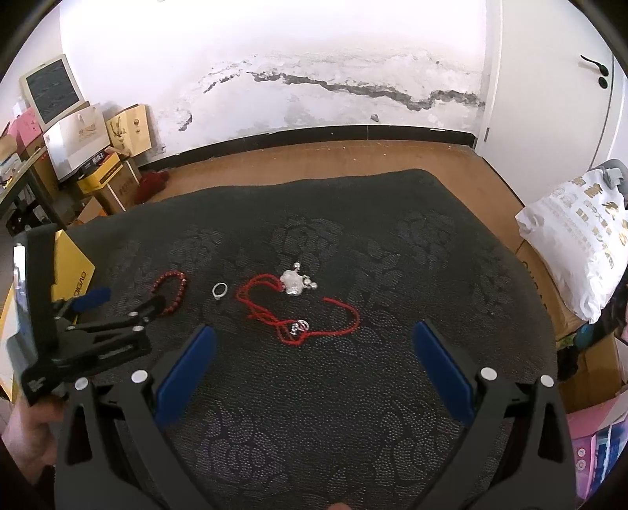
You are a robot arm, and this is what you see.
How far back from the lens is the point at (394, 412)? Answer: roughly 6.7in
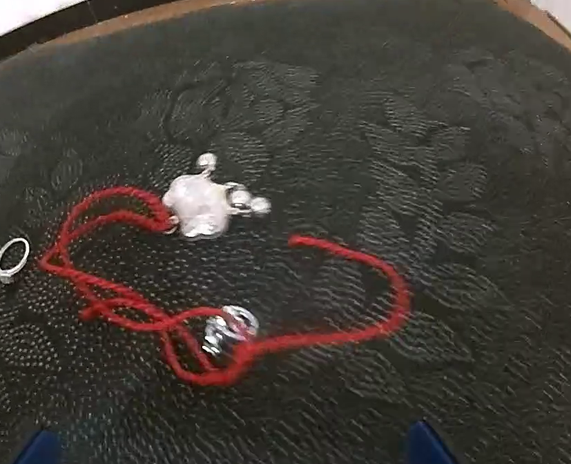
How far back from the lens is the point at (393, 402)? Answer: roughly 4.7in
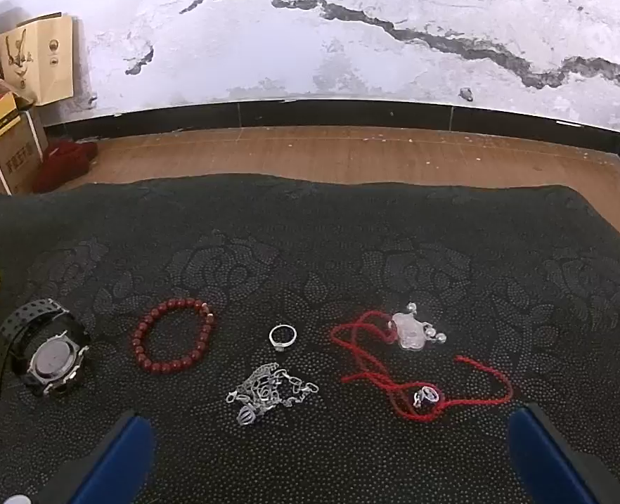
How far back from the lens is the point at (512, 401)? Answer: roughly 9.8in
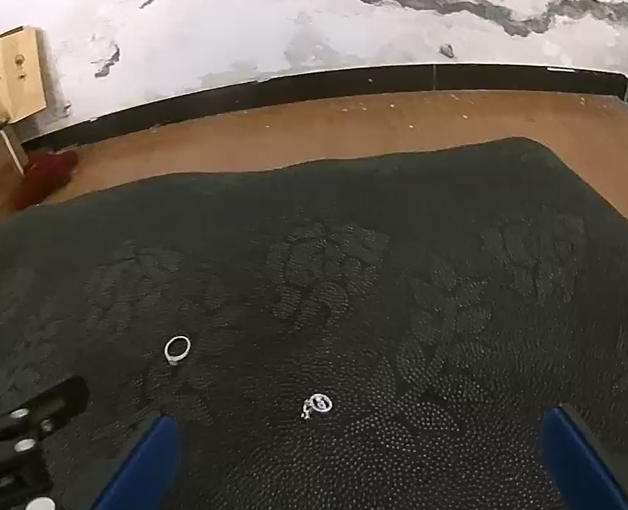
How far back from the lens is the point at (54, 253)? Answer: roughly 15.4in
